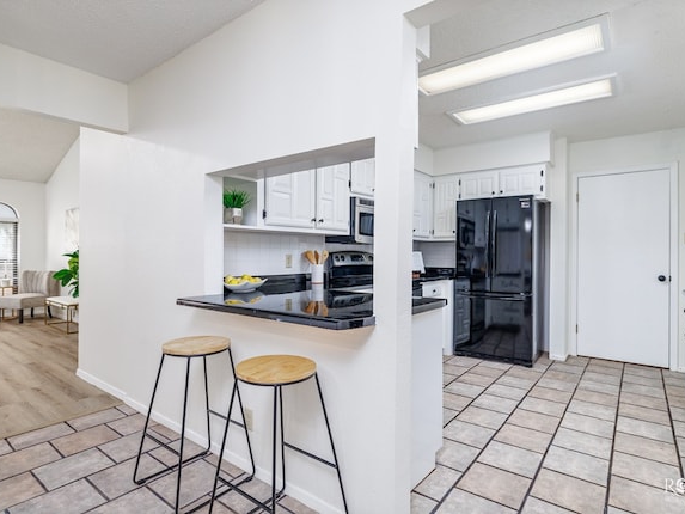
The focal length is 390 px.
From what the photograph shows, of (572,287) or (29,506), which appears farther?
(572,287)

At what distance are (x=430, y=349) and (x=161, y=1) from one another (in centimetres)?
228

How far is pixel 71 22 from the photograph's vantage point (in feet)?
7.19

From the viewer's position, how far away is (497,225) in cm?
414

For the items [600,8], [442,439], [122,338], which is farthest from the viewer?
[122,338]

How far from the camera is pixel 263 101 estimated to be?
2.06m

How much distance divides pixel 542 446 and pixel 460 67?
2.50 metres

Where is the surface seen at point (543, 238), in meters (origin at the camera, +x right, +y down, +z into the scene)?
(2.38, -0.22, 4.60)

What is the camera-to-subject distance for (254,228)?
9.15 feet

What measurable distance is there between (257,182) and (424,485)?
85.7 inches

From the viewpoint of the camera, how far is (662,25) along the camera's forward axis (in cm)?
217

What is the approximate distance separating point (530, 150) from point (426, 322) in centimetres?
298

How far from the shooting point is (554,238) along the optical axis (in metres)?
4.41

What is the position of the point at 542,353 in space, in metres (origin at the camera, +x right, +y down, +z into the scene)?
(2.39, 1.15, 4.65)

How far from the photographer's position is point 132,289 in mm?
2929

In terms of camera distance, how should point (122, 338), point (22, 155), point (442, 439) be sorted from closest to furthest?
1. point (442, 439)
2. point (122, 338)
3. point (22, 155)

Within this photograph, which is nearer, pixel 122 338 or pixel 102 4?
pixel 102 4

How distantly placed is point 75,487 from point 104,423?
0.77m

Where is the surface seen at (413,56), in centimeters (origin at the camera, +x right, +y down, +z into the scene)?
(29, -82, 160)

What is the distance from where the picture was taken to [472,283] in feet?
14.2

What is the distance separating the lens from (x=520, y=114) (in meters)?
3.52

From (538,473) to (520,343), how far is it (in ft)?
7.03

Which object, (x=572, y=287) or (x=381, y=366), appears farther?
(x=572, y=287)
